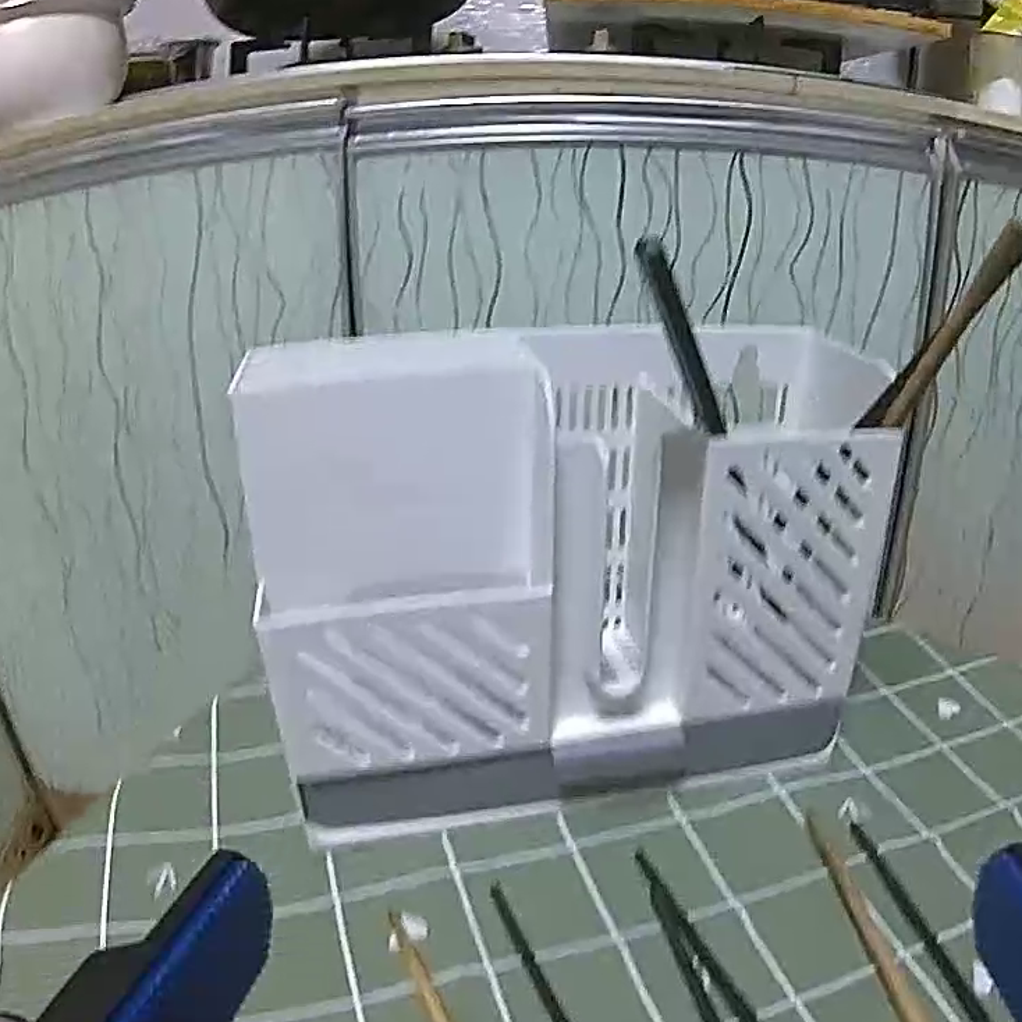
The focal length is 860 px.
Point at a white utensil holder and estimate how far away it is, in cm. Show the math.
Position in the image: (521, 586)
Edge pixels: (257, 596), (888, 531)
Span in pixels = √((888 - 257)² + (596 - 531)²) = 634 px
Actual span ≈ 24.0 cm
Depth = focal length · actual span / span in pixels = 860 · 24.0 / 634 = 32.6 cm
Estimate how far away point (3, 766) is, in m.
0.759
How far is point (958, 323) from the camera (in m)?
0.272
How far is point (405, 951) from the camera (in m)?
0.286
